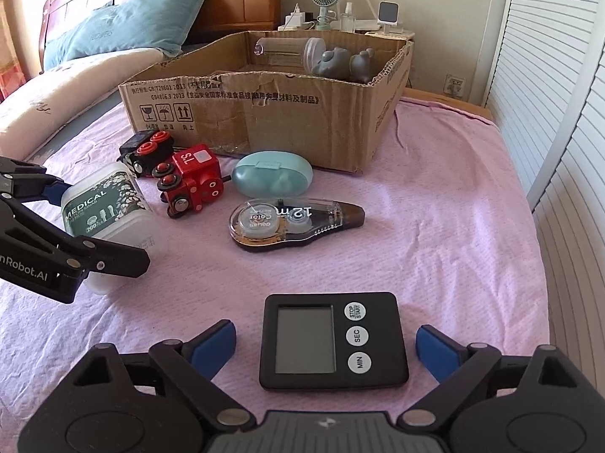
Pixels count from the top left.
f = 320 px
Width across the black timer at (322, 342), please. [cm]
6.8 centimetres
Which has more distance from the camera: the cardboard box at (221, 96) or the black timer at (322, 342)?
the cardboard box
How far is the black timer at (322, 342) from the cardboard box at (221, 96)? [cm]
19.6 centimetres
